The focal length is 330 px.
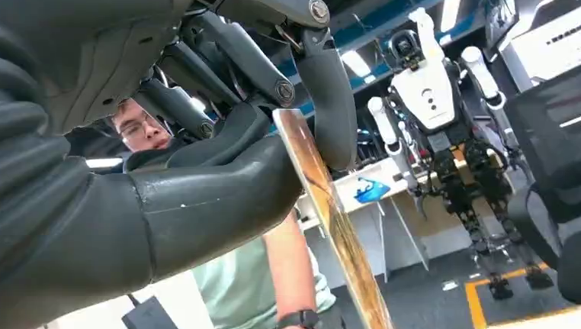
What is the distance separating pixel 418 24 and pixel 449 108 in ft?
1.639

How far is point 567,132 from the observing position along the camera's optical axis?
110.3 cm

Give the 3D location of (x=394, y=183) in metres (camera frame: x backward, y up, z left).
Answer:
(-2.626, -0.153, -0.834)

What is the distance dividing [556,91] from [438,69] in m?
0.688

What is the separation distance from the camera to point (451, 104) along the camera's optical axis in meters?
1.727

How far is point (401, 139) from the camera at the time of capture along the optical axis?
76.95 inches

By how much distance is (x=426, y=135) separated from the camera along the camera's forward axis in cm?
184.2

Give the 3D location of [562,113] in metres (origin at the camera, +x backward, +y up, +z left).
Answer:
(-1.115, 0.177, -0.945)

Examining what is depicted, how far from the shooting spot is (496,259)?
205.8 centimetres

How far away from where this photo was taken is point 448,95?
173.2 centimetres

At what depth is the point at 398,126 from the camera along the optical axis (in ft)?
6.477

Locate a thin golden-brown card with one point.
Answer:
(335, 223)

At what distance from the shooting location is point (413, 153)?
195.5 centimetres

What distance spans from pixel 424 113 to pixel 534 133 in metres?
0.678

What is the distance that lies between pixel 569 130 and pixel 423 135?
31.24 inches
